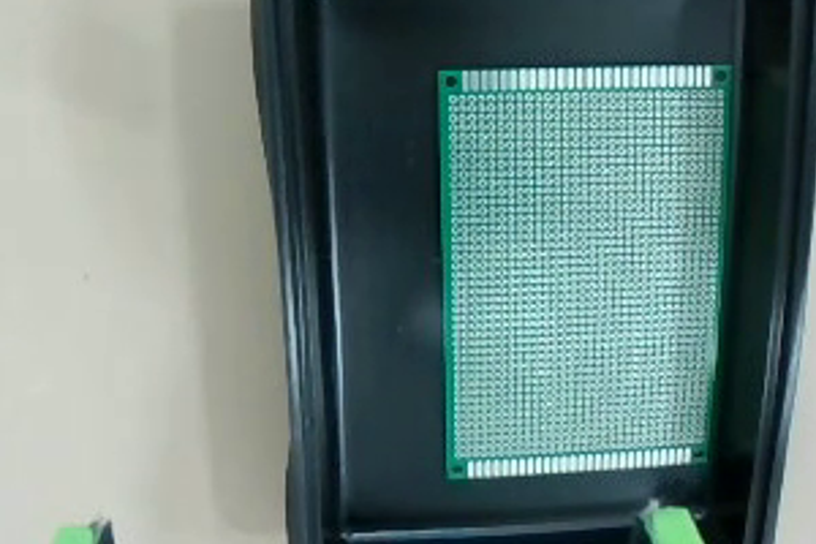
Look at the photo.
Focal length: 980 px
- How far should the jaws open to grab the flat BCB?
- Approximately 7.9 cm
